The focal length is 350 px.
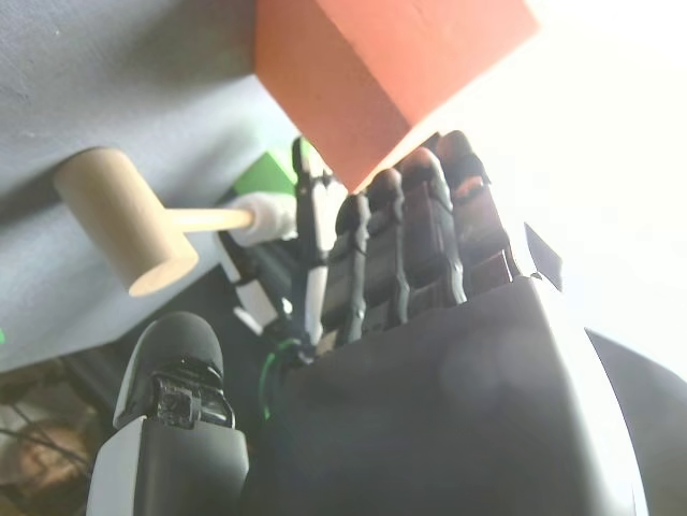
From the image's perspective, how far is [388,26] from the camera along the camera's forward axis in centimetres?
16.1

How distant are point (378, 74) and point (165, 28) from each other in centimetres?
9.7

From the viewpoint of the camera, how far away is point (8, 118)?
13.4cm

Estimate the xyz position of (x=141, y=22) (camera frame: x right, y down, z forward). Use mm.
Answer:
(-93, -104, 142)

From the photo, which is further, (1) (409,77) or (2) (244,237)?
(2) (244,237)

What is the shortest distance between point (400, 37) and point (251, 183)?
27.6cm

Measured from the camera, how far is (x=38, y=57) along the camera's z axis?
12.3 centimetres

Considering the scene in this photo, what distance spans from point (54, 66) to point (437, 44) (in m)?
0.159

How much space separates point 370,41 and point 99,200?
0.154 metres

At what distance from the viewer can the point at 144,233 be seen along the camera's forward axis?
0.582 feet

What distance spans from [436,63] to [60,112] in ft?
0.554

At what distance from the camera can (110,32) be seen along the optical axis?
5.36 inches

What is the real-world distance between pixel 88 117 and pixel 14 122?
0.032 m

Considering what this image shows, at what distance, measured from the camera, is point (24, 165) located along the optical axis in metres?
0.160

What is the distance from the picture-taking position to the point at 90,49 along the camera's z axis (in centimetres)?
13.6

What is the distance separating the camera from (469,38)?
0.172 m

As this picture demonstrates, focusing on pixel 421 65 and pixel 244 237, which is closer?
pixel 421 65

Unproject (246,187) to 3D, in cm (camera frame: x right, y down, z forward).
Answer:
(-13.6, -9.8, 39.8)

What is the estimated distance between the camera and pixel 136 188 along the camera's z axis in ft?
0.610

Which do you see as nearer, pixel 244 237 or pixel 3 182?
pixel 3 182

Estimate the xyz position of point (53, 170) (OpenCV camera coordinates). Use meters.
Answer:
(-0.161, -0.053, 0.177)
